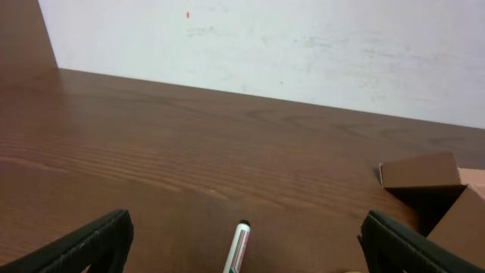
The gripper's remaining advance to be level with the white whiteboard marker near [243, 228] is 0.128 meters.
